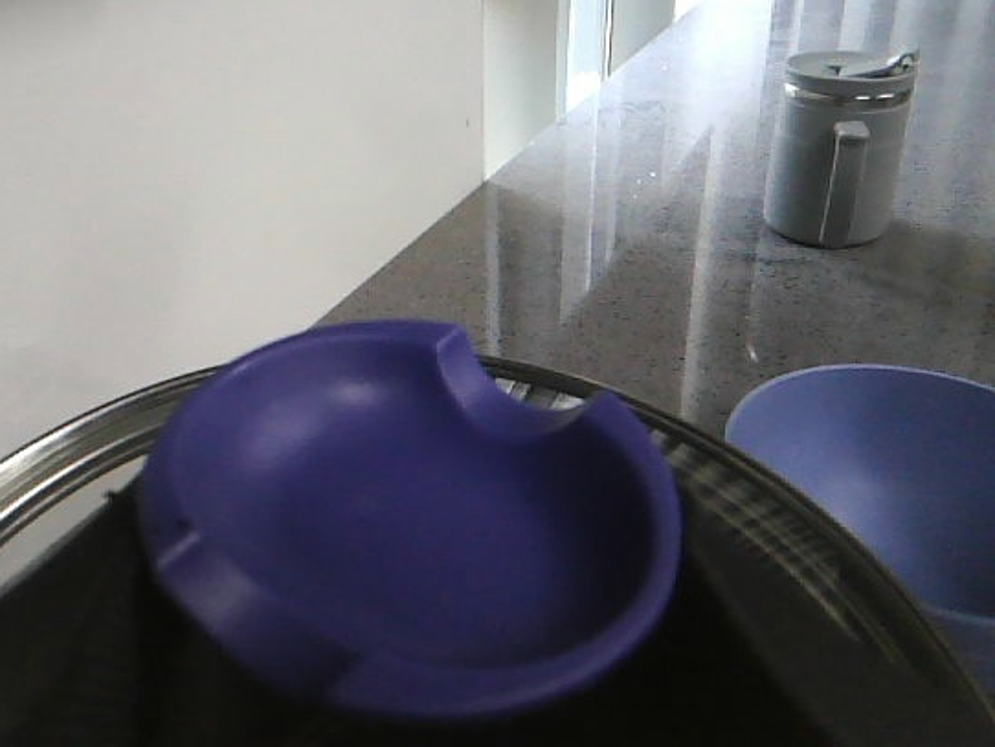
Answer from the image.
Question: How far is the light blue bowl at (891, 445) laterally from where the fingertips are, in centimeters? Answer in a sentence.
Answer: Relative to the jaws, the side-to-side position of the light blue bowl at (891, 445) is 22.1 centimeters to the right.

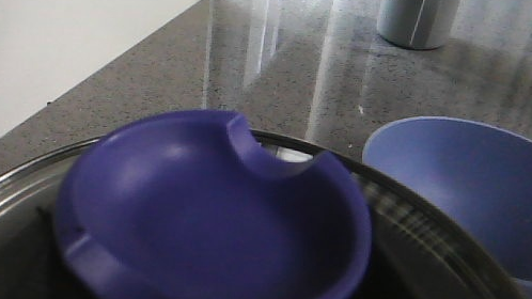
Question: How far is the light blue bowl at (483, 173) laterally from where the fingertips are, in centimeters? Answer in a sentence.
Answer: Relative to the jaws, the side-to-side position of the light blue bowl is 20.2 centimeters to the right.

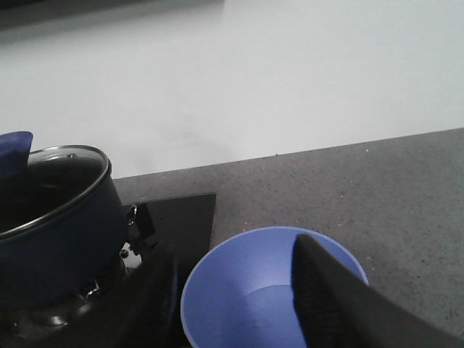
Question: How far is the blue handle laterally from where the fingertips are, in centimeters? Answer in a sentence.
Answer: Relative to the jaws, the side-to-side position of the blue handle is 20.9 centimeters to the left.

